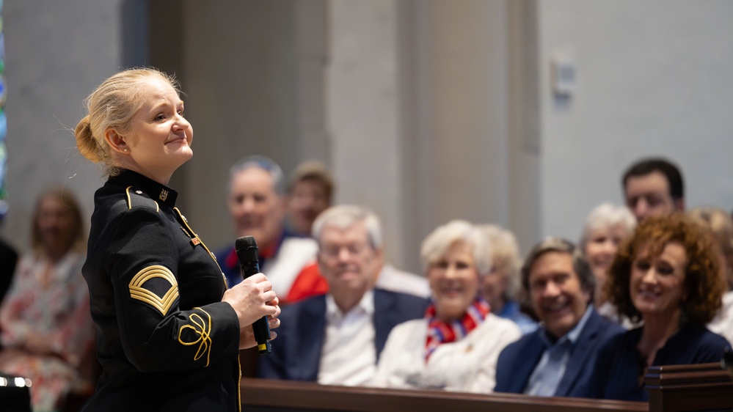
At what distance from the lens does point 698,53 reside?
18.2 metres

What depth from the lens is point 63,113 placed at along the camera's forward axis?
18.3 meters

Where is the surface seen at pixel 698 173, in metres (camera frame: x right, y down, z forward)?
(3.01, -0.30, 18.03)

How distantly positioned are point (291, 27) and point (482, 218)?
349 cm

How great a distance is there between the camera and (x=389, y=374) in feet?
30.8

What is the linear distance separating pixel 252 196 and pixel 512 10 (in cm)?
517

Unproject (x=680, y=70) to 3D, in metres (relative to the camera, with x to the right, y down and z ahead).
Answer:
(2.87, -1.24, 18.19)

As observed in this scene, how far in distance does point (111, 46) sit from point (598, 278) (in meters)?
8.23

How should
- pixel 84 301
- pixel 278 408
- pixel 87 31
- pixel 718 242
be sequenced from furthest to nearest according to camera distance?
pixel 87 31 > pixel 84 301 > pixel 718 242 > pixel 278 408

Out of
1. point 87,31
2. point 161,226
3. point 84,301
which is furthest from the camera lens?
point 87,31

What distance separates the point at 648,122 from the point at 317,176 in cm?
482

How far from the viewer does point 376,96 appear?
16437 mm

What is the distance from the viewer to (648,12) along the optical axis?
18.0 m

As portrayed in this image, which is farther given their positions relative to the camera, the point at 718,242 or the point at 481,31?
the point at 481,31

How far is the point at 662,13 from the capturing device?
18.0 metres

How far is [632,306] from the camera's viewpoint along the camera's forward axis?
26.6 feet

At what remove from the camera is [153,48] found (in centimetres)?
1864

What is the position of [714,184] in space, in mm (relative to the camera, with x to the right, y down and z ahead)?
(3159, -197, 18062)

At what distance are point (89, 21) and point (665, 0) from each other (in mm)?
5274

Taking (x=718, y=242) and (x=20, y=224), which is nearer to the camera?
(x=718, y=242)

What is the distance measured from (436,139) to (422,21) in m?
0.97

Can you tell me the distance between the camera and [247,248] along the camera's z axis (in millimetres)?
4867

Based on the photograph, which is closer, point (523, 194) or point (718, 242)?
point (718, 242)
